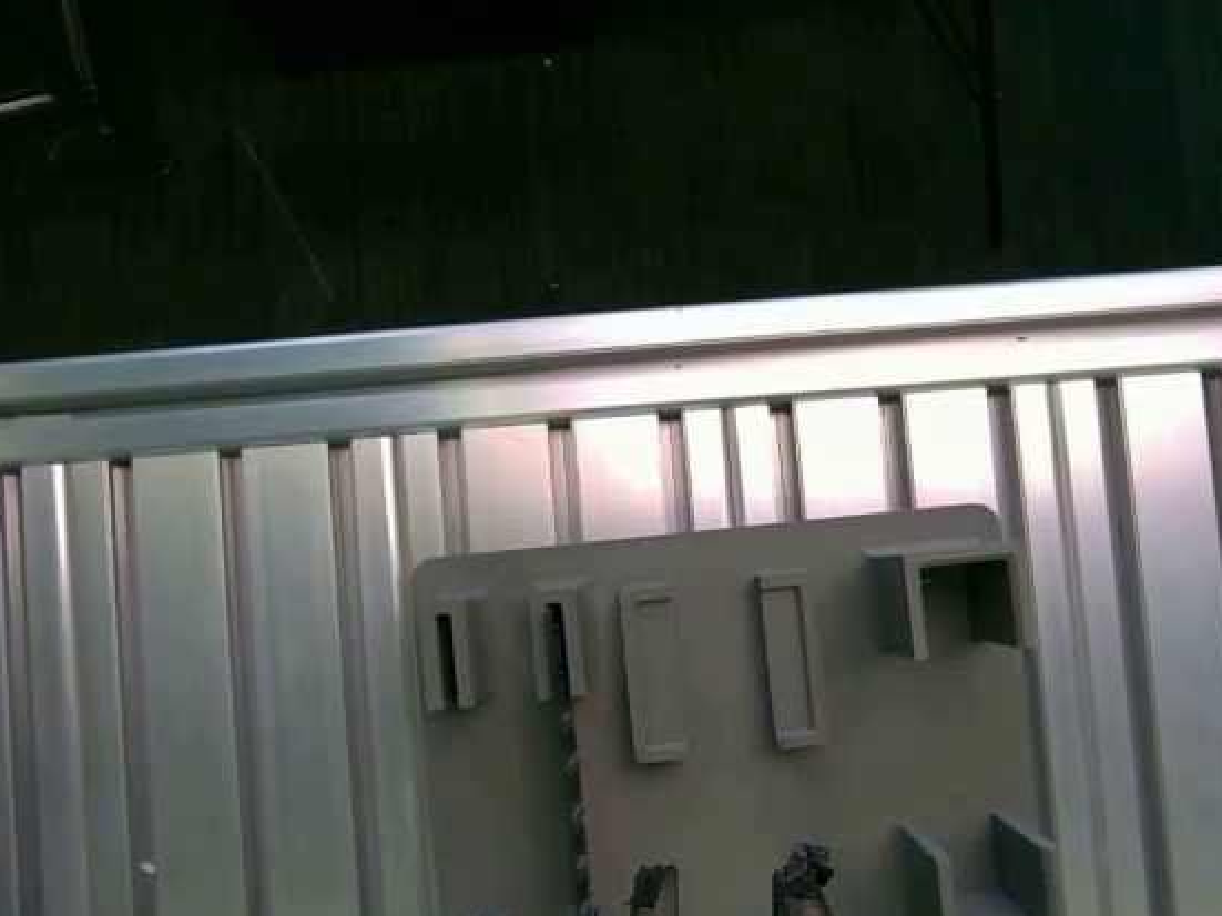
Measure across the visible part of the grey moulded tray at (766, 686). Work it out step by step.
Physical size ~ 20.9 cm
Opposite edges: (434, 817), (1034, 757)
Size in pixels = sqrt((1034 - 434)**2 + (817 - 757)**2) = 603 px
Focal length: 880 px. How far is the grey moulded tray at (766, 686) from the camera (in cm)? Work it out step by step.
Distance from the camera = focal length * physical size / size in pixels = 880 * 20.9 / 603 = 30.5 cm
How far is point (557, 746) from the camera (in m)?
0.303
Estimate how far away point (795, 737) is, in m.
0.292
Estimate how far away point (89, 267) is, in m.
1.138
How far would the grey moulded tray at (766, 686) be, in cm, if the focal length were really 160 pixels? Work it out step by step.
Distance from the camera = focal length * physical size / size in pixels = 160 * 20.9 / 603 = 5.5 cm
